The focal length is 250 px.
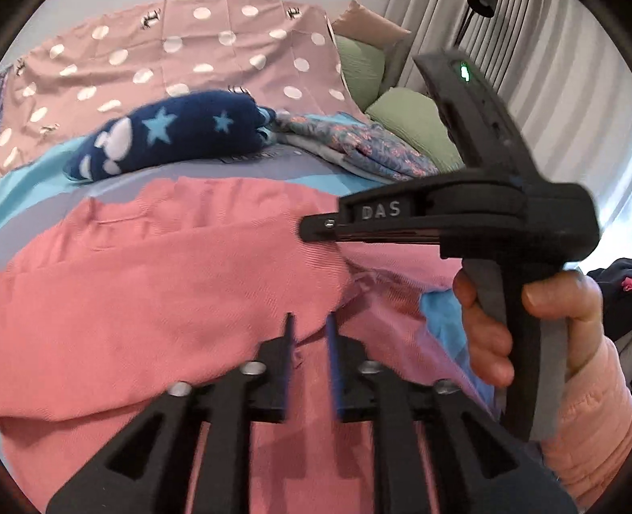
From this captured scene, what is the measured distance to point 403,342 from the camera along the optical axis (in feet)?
0.53

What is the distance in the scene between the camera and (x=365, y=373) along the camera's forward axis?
0.248ft

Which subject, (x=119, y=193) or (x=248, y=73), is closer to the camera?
(x=119, y=193)

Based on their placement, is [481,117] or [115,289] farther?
[115,289]

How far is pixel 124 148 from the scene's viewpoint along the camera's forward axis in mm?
239

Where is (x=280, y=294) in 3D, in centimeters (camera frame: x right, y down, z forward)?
(-2.2, 2.3, 15.5)

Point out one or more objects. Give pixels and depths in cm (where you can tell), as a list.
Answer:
- dotted brown cover (175, 55)
- pink waffle-knit shirt (154, 298): 13.9 cm

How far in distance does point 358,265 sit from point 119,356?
0.608ft

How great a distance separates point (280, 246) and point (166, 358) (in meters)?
0.11

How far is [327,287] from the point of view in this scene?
0.16 meters

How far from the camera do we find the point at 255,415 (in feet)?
0.22

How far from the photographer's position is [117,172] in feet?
0.83

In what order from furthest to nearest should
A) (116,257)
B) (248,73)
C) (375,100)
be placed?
(375,100) → (248,73) → (116,257)

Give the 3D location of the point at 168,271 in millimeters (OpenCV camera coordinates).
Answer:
(-104, 10, 153)

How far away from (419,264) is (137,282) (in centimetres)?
23.9

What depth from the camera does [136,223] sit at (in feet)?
0.56

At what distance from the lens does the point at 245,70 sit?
2.035 feet

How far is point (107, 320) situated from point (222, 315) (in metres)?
0.09
